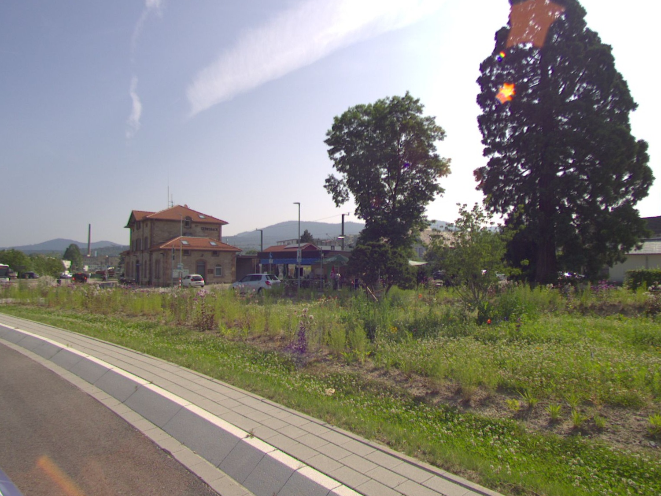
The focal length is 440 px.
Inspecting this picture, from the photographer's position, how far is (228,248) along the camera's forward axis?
57.6m

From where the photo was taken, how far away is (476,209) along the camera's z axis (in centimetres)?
1001

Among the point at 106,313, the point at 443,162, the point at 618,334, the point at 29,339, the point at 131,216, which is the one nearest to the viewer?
the point at 29,339

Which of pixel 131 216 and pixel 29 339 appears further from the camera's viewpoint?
pixel 131 216

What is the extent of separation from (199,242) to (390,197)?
2956 centimetres

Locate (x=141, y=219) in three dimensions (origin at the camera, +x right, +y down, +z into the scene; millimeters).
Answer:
(-26593, -3965, 61566)

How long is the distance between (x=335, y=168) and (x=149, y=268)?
30.0 meters

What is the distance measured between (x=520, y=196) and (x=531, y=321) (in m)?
28.3

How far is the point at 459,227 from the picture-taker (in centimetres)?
1074

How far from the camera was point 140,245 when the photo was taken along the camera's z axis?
6094cm

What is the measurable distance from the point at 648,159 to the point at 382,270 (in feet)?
97.5

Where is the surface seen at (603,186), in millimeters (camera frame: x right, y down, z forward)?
(20104, -4399, 32329)

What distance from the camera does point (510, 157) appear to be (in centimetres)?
4145

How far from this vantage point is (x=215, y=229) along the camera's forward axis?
204ft

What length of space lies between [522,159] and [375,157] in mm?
12889

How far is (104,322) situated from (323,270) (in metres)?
31.5

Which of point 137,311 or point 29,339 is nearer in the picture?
point 29,339

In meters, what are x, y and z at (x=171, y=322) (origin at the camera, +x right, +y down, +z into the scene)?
(-3.89, 1.75, 10.70)

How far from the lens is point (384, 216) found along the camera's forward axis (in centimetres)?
3525

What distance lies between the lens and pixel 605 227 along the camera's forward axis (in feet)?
111

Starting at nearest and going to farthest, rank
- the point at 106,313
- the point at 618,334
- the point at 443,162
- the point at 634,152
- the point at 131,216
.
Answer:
the point at 618,334
the point at 106,313
the point at 634,152
the point at 443,162
the point at 131,216

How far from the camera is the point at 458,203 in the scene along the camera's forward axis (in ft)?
35.2

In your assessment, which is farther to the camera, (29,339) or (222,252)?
(222,252)
